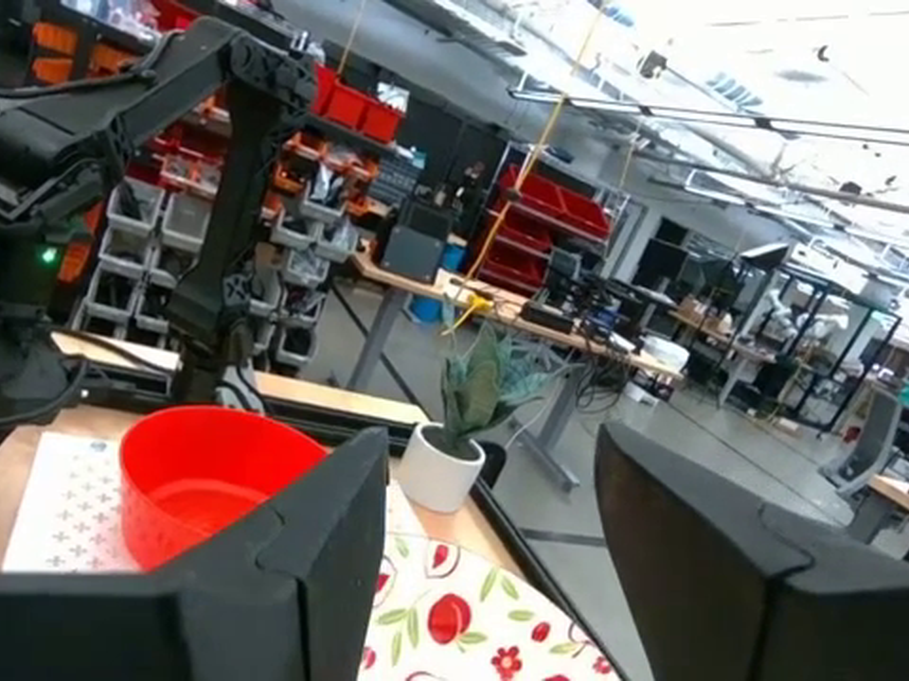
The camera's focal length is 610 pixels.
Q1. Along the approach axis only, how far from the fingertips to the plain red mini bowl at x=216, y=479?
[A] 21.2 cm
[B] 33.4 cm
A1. A

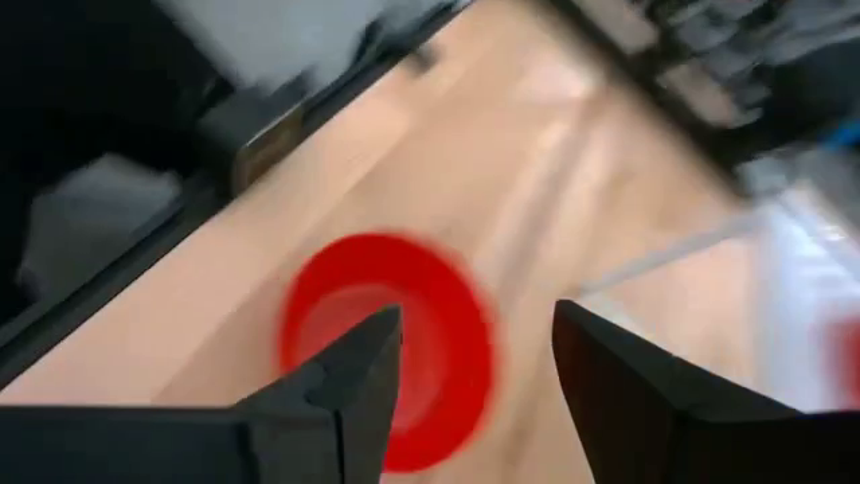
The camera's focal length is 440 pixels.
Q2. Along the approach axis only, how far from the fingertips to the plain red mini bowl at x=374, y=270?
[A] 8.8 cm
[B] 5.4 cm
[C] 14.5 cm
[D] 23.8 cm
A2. C

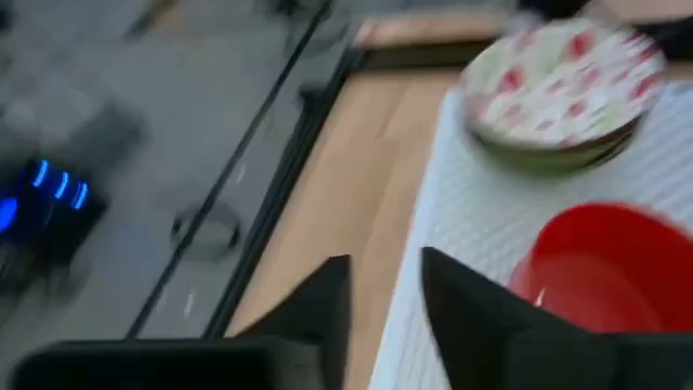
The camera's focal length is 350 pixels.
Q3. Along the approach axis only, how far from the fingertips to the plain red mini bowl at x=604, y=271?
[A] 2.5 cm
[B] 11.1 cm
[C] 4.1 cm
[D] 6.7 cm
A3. B

